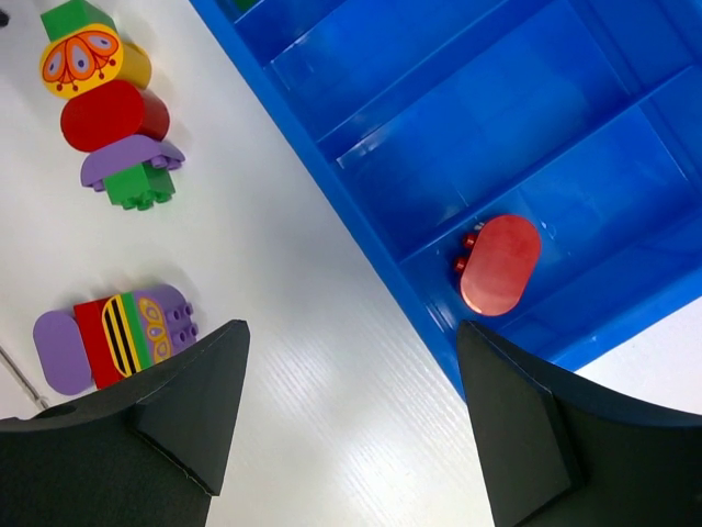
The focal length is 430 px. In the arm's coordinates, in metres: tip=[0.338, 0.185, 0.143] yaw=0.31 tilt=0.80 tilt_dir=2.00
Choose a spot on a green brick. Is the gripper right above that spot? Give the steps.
Green brick: pixel (143, 186)
Going straight down, the gripper lands at: (380, 285)
Offset right in the picture ≈ -0.158 m
Offset up in the picture ≈ 0.068 m
Picture right, in the arm's axes = (cos(yaw), sin(yaw)) = (cos(0.31), sin(0.31)) = (0.952, 0.305)
Picture up, in the arm's axes = (-sin(yaw), cos(yaw)) = (-0.305, 0.952)
Move = offset right × picture right + offset up × picture up = -0.158 × (0.952, 0.305) + 0.068 × (-0.305, 0.952) = (-0.171, 0.017) m
Goal = tip + move = (0.338, 0.185) + (-0.171, 0.017) = (0.167, 0.202) m
Length of the move = √((-0.171)² + 0.017²) = 0.172 m
Lined up (within 0.02 m)? 0.172 ≥ 0.02, so no
